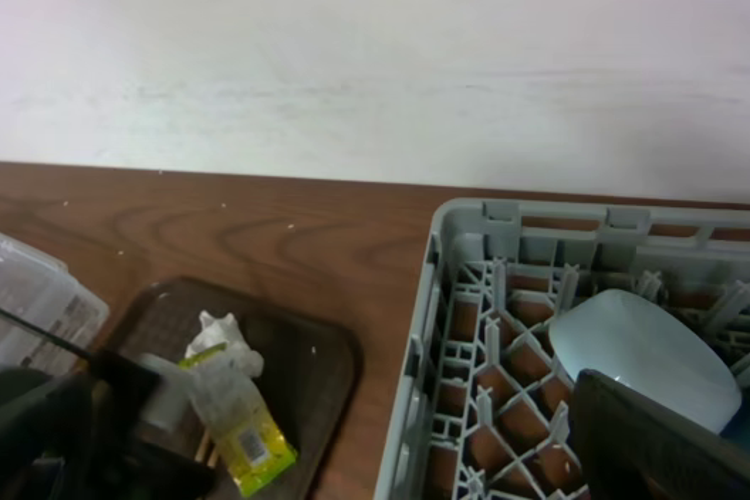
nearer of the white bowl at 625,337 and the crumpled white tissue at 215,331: the white bowl
